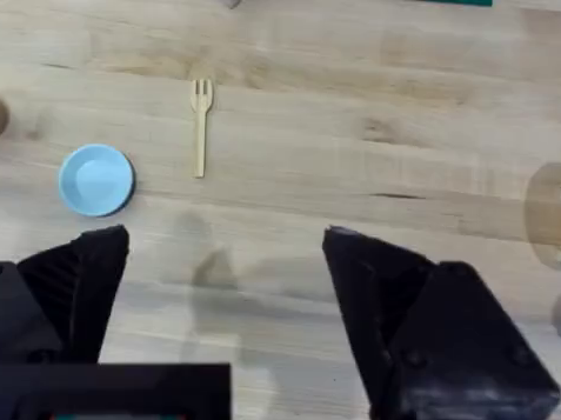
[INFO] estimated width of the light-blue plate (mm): 80
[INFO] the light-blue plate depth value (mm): 463
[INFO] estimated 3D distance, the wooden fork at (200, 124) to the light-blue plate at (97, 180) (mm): 128
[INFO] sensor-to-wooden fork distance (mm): 472
